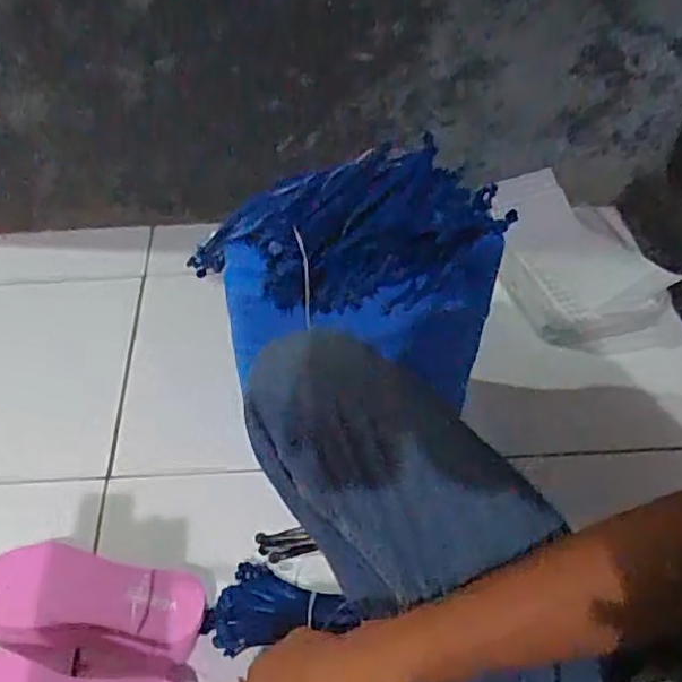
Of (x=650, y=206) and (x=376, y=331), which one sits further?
(x=650, y=206)

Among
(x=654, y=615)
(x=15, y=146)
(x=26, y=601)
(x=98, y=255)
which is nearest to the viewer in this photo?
(x=654, y=615)

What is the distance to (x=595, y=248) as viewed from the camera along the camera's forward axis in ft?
3.53

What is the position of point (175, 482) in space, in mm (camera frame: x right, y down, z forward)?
(-203, 174, 841)

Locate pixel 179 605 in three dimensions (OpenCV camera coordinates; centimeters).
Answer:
(-15.9, 26.0, 66.6)

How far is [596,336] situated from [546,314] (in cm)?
7.1

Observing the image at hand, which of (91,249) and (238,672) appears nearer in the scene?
(238,672)

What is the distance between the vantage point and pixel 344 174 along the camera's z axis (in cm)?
73.2

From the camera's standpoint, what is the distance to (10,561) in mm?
687

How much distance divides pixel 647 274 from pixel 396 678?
0.78m

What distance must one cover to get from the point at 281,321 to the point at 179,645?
1.080 ft

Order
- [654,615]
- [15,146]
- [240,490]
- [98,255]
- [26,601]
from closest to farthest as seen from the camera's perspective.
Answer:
[654,615], [26,601], [240,490], [15,146], [98,255]

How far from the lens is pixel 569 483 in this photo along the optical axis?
0.88m

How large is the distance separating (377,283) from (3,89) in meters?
0.61

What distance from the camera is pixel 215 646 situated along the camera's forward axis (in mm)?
683

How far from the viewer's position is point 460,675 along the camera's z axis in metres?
0.43

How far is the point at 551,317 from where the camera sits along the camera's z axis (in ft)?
3.33

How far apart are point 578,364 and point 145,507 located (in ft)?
1.96

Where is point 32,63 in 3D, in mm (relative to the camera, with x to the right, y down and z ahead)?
(-378, -338, 853)

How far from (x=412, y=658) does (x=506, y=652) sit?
0.186ft

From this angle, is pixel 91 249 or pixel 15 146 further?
pixel 91 249

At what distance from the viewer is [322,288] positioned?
2.208 ft

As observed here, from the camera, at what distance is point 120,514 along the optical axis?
2.706 feet
